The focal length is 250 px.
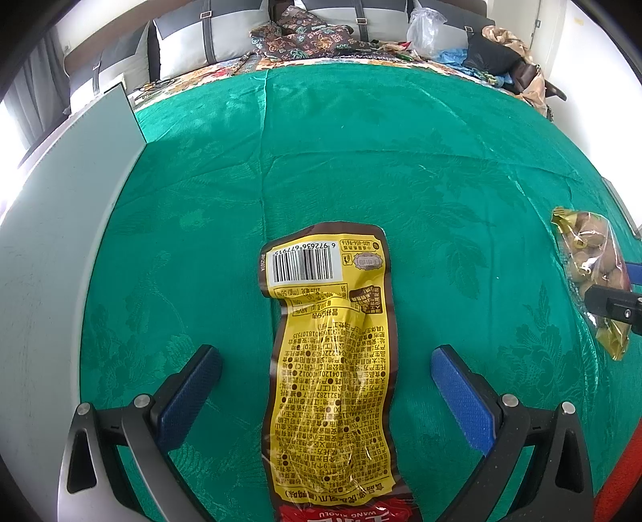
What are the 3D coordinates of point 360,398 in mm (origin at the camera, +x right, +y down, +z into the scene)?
(15, 51, 94)

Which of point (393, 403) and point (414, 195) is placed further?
point (414, 195)

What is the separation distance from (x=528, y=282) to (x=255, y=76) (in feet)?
1.604

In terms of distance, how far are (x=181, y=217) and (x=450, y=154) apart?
0.242 m

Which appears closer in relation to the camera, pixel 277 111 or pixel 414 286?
pixel 414 286

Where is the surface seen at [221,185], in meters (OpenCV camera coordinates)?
(-0.080, -0.071, 0.172)

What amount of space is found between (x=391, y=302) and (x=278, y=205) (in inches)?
3.82

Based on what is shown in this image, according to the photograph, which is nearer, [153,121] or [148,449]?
[148,449]

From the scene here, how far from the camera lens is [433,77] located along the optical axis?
1.135 ft

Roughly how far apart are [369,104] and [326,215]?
0.651 feet

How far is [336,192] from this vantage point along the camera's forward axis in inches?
6.46

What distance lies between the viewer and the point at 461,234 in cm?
14.8

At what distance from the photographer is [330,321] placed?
0.104m

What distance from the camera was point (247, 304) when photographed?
12.6 centimetres

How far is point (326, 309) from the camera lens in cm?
10.7

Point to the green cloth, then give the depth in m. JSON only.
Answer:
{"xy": [360, 161], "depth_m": 0.183}

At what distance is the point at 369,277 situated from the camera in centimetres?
11.8

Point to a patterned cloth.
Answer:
(305, 35)

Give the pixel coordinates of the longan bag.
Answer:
(594, 273)

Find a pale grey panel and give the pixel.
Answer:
[52, 240]

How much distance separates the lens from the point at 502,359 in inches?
4.24
